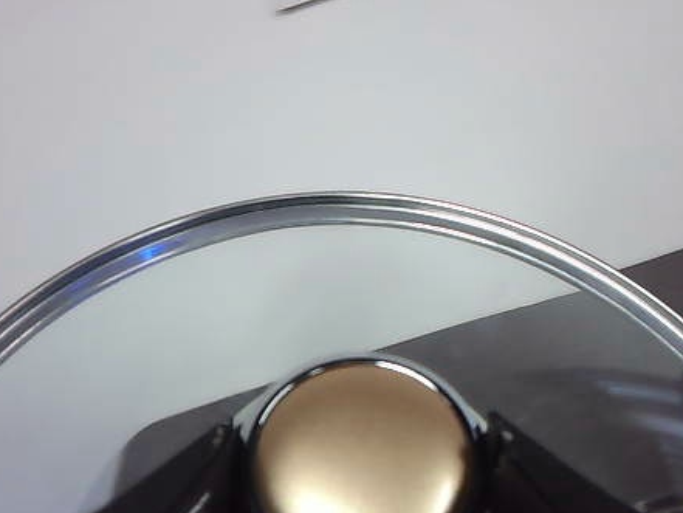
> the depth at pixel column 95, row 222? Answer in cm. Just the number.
80.7
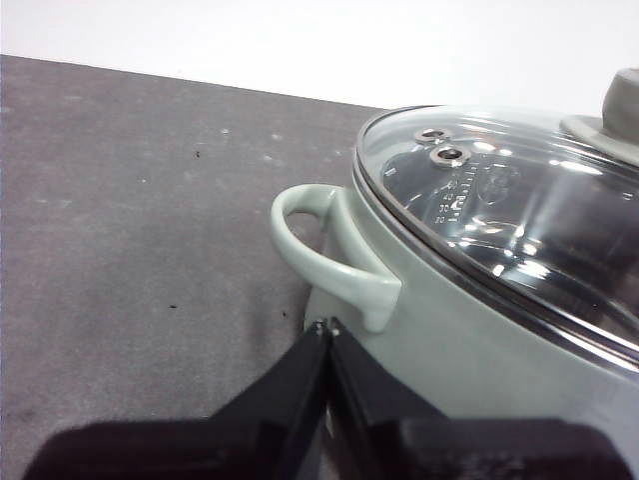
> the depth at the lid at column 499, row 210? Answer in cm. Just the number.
30.1
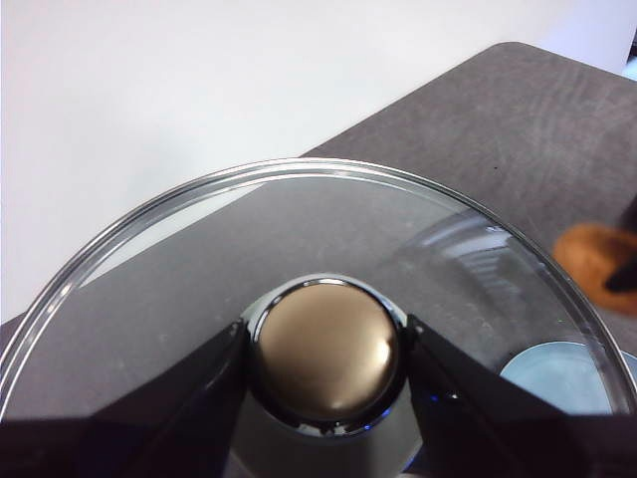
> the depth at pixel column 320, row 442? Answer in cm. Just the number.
12.0
